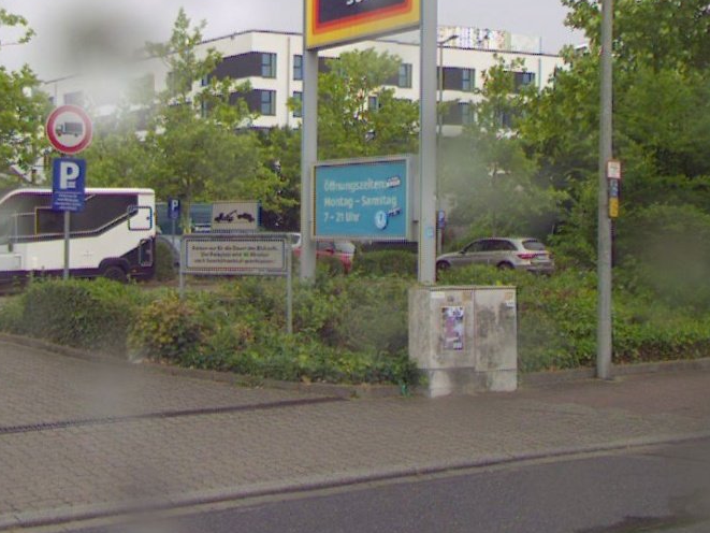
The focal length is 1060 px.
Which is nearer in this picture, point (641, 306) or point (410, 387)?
point (410, 387)

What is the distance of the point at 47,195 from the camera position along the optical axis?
1254cm

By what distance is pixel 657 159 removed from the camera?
17293 mm

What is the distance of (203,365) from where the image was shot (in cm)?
1080

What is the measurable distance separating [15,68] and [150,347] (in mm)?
20064

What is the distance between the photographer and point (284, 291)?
11507 mm

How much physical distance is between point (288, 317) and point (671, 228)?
6687mm

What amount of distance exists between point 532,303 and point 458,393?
332 cm

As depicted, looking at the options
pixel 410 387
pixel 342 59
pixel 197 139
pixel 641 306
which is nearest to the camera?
pixel 410 387

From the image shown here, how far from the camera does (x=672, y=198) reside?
16470 millimetres

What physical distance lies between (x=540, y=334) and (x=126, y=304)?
15.6ft

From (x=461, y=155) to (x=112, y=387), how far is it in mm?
33456

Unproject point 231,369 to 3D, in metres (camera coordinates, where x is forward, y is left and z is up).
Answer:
(10.63, 1.27, -1.00)

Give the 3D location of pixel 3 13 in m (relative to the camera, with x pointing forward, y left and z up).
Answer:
(28.04, 9.70, 6.74)

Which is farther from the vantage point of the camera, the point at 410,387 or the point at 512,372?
the point at 512,372

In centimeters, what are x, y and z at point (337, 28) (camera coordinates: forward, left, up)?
(1291, 24, 279)

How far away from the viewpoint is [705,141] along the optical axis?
674 inches

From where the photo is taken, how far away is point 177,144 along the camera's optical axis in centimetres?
3235

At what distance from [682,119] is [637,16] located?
362cm

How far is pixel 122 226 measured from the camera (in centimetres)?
2762

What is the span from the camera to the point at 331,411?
31.2 feet

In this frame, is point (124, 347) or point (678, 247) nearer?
point (124, 347)

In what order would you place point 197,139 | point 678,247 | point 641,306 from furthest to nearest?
point 197,139 → point 678,247 → point 641,306
